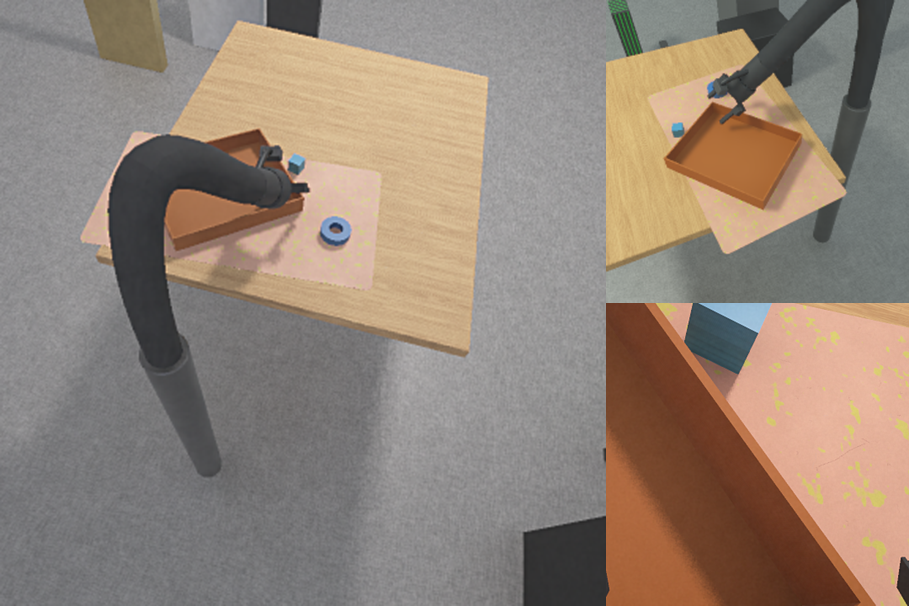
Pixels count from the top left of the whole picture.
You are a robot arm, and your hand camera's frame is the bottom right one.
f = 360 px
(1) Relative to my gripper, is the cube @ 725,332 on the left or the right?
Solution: Left for the cube @ 725,332.
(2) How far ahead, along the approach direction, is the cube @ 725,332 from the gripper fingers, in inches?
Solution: That'd be 3.4 in.
